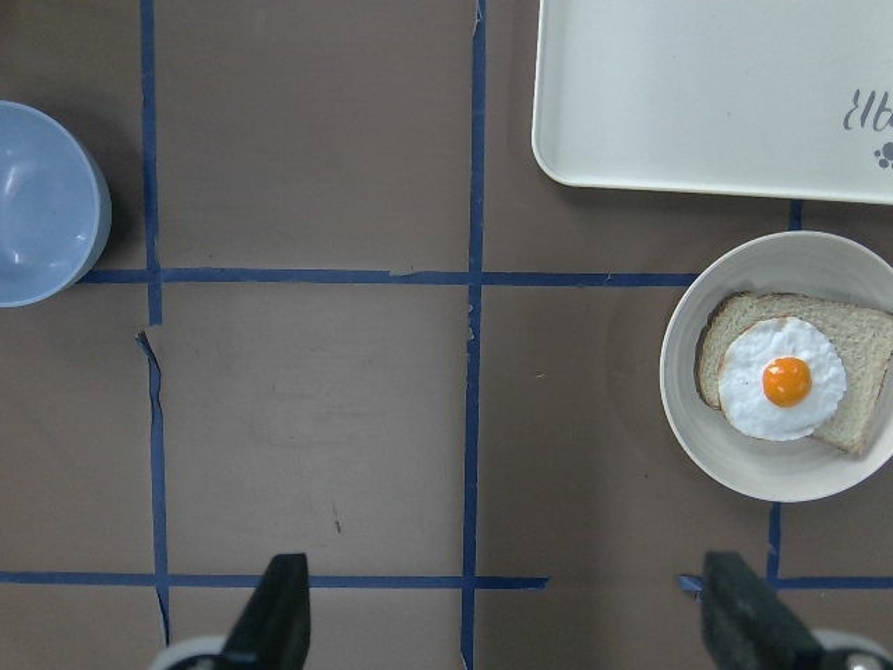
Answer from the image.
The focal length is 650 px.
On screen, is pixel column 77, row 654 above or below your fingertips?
below
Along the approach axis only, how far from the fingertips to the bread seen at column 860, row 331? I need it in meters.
0.319
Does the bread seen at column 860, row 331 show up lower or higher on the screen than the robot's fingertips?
higher
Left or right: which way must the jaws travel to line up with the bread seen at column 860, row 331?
right
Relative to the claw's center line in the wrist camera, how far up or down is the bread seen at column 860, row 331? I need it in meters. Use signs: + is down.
-0.028
